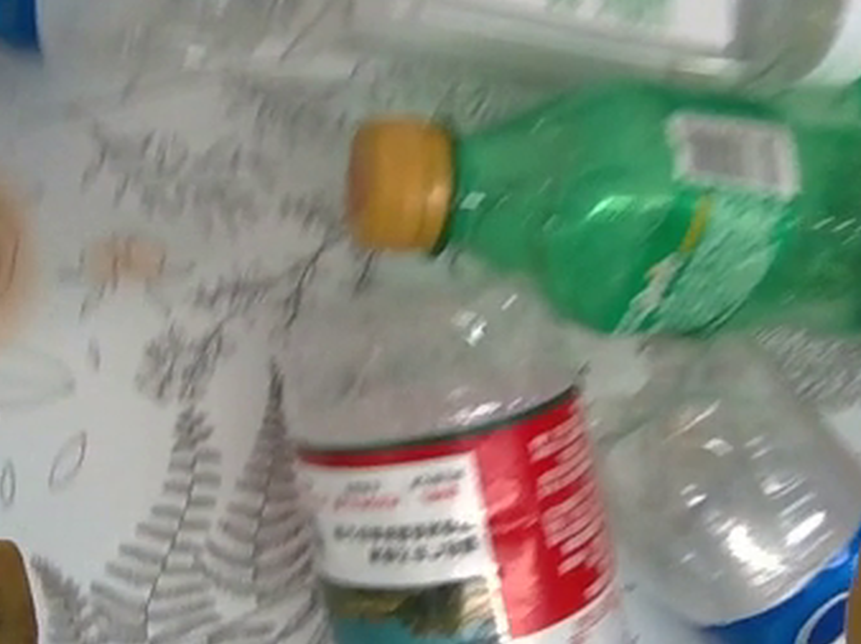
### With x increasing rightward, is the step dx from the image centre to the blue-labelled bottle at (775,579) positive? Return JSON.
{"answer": "yes"}

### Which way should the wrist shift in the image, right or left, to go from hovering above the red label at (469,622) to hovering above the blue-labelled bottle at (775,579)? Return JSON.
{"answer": "right"}

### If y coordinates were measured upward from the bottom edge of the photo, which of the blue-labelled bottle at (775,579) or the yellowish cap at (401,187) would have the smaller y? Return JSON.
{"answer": "the blue-labelled bottle"}

